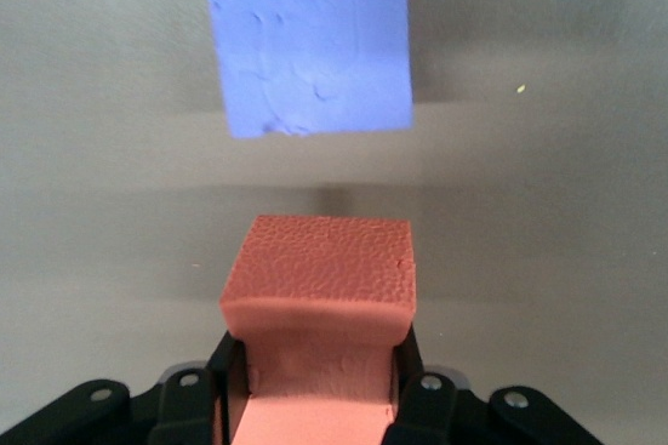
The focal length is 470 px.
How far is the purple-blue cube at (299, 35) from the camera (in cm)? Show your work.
Real size ≈ 6.0 cm
Opposite edges: (216, 41), (408, 29)
Size in the image = √((408 - 216)² + (41 - 29)²) = 192 px
Depth = focal length · real size / size in the image = 470 · 6.0 / 192 = 14.7 cm
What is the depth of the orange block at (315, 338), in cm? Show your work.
Real size ≈ 5.0 cm
Opposite edges: (235, 336), (400, 342)
Size in the image = √((400 - 235)² + (342 - 336)²) = 165 px
Depth = focal length · real size / size in the image = 470 · 5.0 / 165 = 14.2 cm
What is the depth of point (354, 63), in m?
0.148
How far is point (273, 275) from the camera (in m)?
0.148
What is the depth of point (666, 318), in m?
0.246
